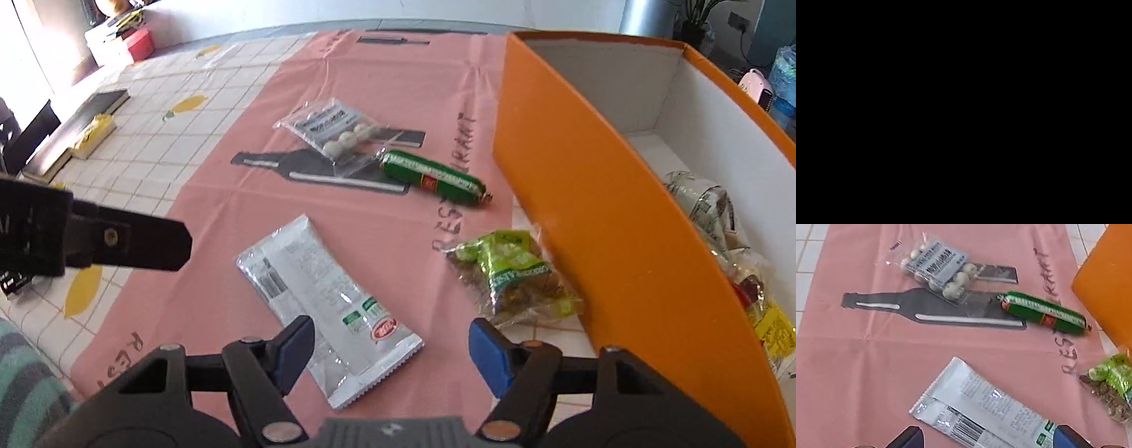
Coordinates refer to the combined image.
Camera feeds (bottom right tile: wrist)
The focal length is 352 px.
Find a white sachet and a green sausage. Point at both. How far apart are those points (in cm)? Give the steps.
White sachet: at (991, 426), depth ≈ 26.5 cm
Green sausage: at (1043, 311), depth ≈ 32.6 cm
Offset in the image plane ≈ 10.7 cm
Depth offset = 32.6 − 26.5 = 6.1 cm
Total distance = √(offset in the image plane² + depth offset²) = √(10.7² + 6.1²) = 12.3 cm
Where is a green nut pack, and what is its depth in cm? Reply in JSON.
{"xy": [1120, 386], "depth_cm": 29.0}
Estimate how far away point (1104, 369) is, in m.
0.300
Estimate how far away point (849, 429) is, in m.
0.244
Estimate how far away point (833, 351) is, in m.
0.273
